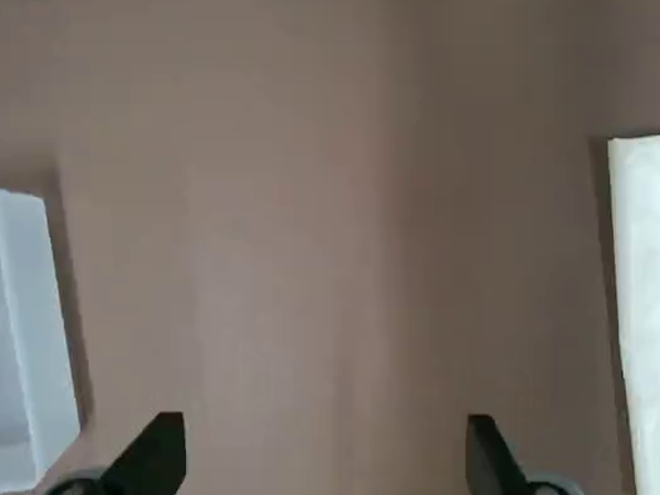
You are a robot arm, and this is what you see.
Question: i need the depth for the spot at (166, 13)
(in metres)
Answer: 0.584 m or so.

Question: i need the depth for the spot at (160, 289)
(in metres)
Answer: 0.608 m or so.

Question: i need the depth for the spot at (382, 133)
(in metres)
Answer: 0.590 m or so.

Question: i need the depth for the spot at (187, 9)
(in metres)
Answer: 0.584 m or so.

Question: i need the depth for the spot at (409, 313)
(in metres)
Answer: 0.605 m or so.

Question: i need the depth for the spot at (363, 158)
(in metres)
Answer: 0.592 m or so.

